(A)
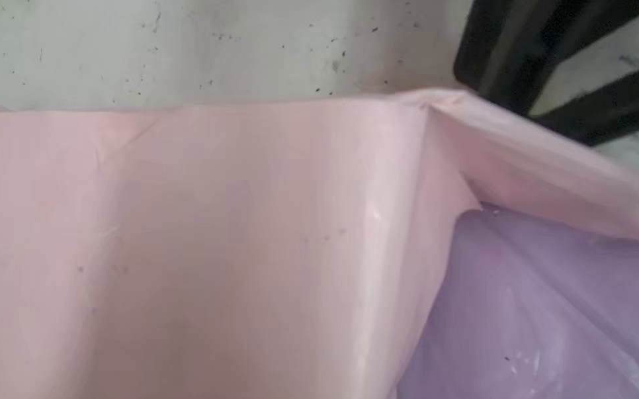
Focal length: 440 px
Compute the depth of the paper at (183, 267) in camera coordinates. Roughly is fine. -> Approximately 9 centimetres.
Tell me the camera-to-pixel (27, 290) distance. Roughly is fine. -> 11 centimetres or so.
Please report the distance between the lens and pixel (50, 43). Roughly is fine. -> Looks like 24 centimetres.
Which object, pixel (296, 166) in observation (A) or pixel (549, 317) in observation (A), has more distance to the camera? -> Pixel (549, 317) in observation (A), it's more distant.
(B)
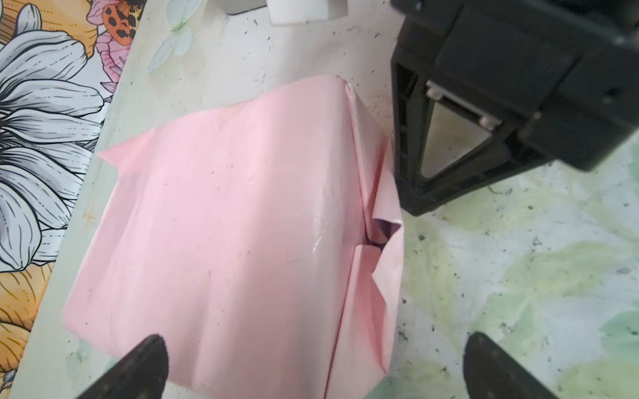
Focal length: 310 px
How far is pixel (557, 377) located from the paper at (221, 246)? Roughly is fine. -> Around 16 centimetres.
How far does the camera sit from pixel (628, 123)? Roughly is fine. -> Roughly 7 centimetres from the viewpoint.
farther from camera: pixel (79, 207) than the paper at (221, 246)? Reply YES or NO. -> YES
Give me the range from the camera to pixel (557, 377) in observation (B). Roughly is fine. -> 14 centimetres.
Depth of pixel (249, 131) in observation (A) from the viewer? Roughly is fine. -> It's roughly 9 centimetres from the lens.
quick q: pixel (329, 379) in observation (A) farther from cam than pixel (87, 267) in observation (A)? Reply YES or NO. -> NO
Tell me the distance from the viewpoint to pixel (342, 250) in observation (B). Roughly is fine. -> Estimated at 13 centimetres.
